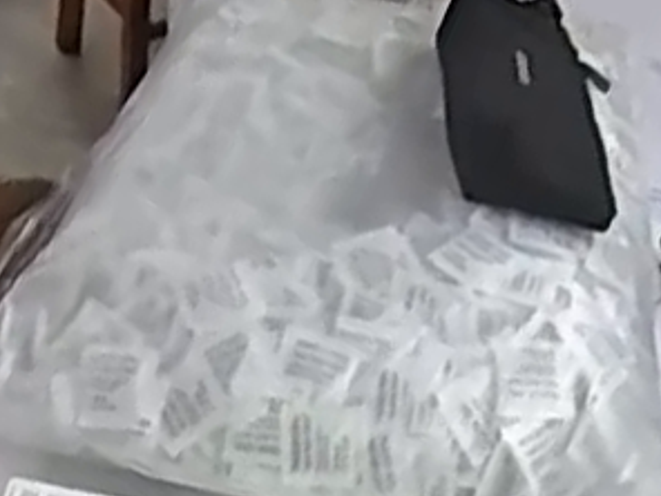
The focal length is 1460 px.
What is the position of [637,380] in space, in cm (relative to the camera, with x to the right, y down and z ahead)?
(15.5, 6.7, 75.0)

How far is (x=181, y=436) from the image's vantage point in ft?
2.34

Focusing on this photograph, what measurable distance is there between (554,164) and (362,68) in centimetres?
14.9

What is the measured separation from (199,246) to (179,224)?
0.063 feet

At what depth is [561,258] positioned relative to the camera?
781 mm

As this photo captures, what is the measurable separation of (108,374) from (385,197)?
0.18 m

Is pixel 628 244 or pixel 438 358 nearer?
pixel 438 358

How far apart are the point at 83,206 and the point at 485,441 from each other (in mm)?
258

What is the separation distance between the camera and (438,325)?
2.404 feet

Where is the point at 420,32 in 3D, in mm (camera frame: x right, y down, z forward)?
(56, -135, 918)

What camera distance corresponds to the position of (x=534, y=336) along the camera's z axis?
0.73 meters

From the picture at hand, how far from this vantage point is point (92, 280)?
2.455 feet

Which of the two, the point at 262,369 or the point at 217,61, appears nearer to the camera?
the point at 262,369

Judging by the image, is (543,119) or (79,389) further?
(543,119)

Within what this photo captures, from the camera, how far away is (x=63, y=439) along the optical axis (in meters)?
0.72

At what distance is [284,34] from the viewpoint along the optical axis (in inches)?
35.83

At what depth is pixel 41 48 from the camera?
2774 millimetres

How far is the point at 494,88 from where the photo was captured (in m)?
0.84

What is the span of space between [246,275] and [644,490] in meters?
0.22

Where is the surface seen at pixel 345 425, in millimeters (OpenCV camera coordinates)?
(7, 86, 705)

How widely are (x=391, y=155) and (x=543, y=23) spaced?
16.4 cm
